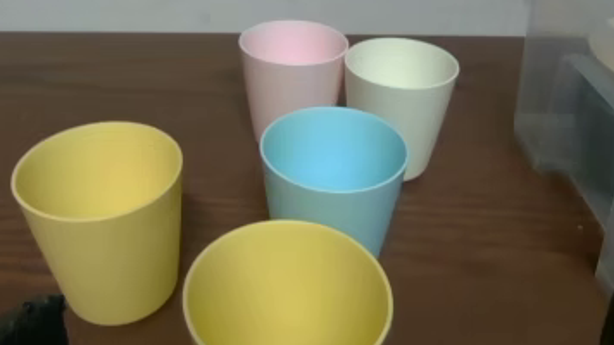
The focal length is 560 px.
Q: In the camera's image, would moving the yellow cup at (97, 181) straight to the left head it toward the blue cup at (333, 152)?
A: No
Q: After releasing the blue cup at (333, 152), which way in the camera image should the wrist move to get to the yellow cup at (97, 181), right or left?
A: Left
